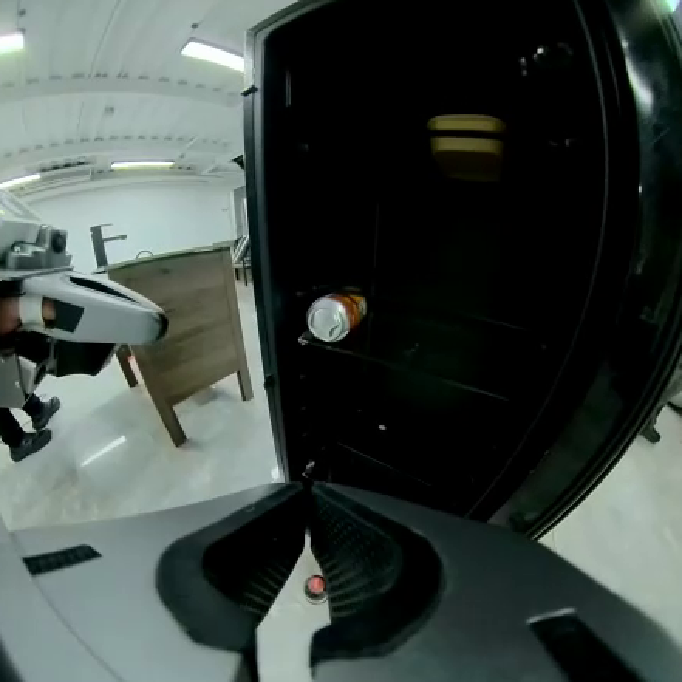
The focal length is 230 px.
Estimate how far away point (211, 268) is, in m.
0.829
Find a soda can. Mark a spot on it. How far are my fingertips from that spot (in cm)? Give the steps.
Where the fingertips would meet: pixel (295, 476), depth ≈ 10.7 cm
Soda can: pixel (333, 316), depth ≈ 29.6 cm
Forward = object depth - fingertip depth = 29.6 - 10.7 = 18.9 cm
Right of the fingertips ≈ 3.7 cm
Down from the fingertips ≈ -11.7 cm
Distance = sqrt(forward^2 + right^2 + down^2) = sqrt(18.9^2 + 3.7^2 + (-11.7)^2) = 22.5 cm
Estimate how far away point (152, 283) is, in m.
0.672
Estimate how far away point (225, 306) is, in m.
0.938
